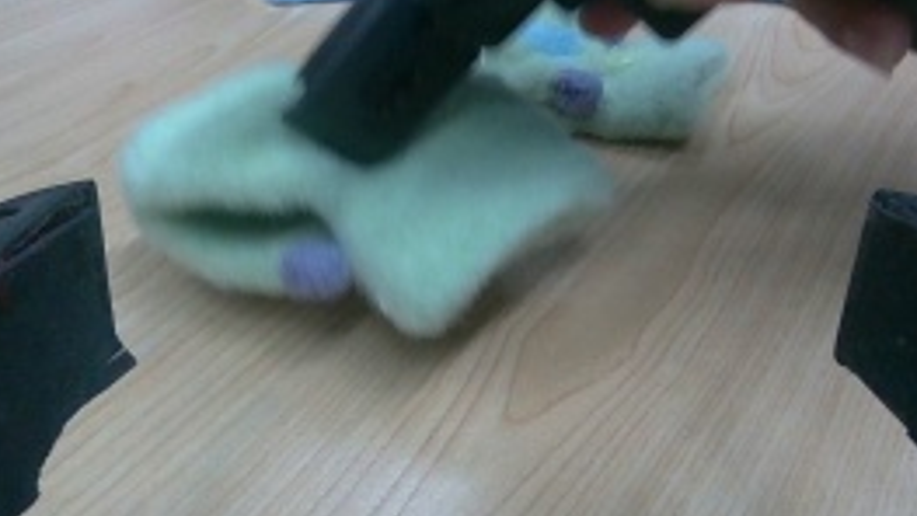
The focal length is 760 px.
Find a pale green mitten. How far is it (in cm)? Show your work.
Pixel: (294, 224)
Edges: (128, 185), (584, 216)
Size in pixels = √((584 − 128)² + (216 − 185)²) = 457 px
True size ≈ 10.5 cm
Depth = focal length × true size ÷ size in pixels = 760 × 10.5 ÷ 457 = 17.5 cm
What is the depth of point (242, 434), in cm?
16.3
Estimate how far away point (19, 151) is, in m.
0.28
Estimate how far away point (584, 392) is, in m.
0.16
